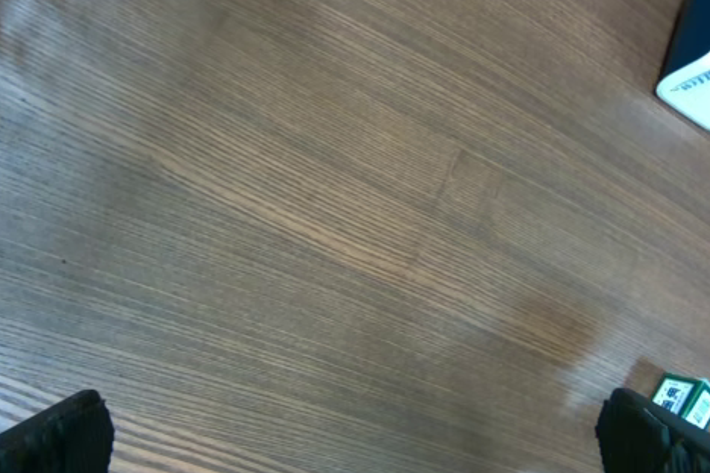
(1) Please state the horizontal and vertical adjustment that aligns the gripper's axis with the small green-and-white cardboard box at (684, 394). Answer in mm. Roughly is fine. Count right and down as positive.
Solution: (+238, +182)
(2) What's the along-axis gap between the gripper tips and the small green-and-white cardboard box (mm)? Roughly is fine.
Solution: 198
